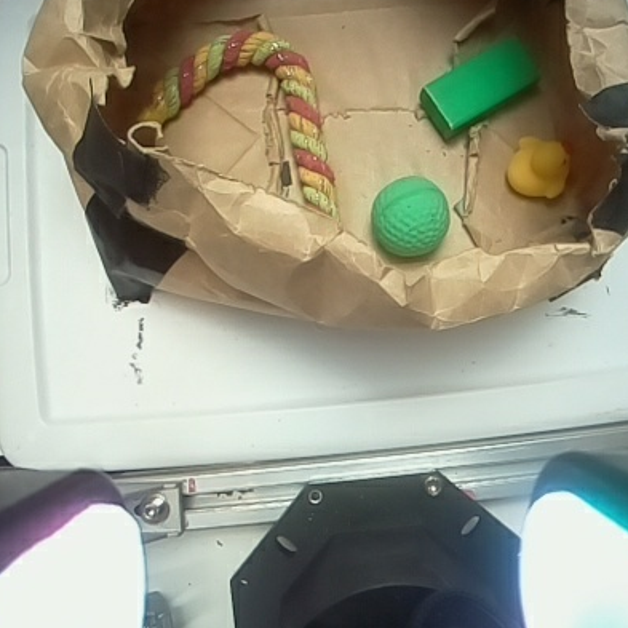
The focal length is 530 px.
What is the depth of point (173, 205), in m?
0.190
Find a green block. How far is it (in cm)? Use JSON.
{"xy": [478, 85], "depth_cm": 28.5}
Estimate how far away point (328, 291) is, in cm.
19.3
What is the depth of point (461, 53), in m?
0.298
